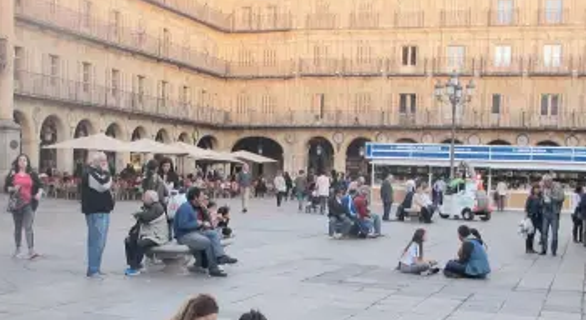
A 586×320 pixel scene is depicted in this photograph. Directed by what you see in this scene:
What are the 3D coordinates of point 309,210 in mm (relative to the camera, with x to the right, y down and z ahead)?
(543, 1636, 27132)

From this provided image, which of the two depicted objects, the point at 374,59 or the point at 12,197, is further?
the point at 374,59

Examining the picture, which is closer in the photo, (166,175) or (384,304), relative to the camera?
(384,304)

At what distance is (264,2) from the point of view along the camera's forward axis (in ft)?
162

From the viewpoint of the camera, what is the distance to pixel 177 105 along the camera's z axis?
149 feet

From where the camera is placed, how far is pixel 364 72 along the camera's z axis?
4685 centimetres

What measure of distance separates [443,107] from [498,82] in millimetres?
3189

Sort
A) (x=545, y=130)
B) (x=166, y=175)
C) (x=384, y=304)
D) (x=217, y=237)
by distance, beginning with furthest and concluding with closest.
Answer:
1. (x=545, y=130)
2. (x=166, y=175)
3. (x=217, y=237)
4. (x=384, y=304)

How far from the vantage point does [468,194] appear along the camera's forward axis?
2560cm

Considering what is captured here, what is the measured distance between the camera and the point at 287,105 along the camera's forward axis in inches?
1913

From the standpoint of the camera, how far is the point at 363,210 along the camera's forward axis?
57.4 ft

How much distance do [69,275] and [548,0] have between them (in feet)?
126

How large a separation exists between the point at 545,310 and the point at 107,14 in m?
34.6

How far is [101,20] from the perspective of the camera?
3965cm

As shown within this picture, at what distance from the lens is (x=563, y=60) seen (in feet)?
142

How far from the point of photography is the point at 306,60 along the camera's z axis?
47990 mm

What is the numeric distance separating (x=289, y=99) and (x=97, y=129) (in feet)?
42.8

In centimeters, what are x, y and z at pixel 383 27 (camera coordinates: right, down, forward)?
(498, -732, 4655)

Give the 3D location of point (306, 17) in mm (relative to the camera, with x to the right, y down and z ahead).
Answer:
(777, -8095, 48128)

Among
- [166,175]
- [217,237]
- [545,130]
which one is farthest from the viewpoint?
[545,130]

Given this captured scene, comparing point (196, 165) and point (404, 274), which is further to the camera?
point (196, 165)

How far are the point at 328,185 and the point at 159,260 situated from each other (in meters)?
15.9

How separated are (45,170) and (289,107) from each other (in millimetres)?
17241
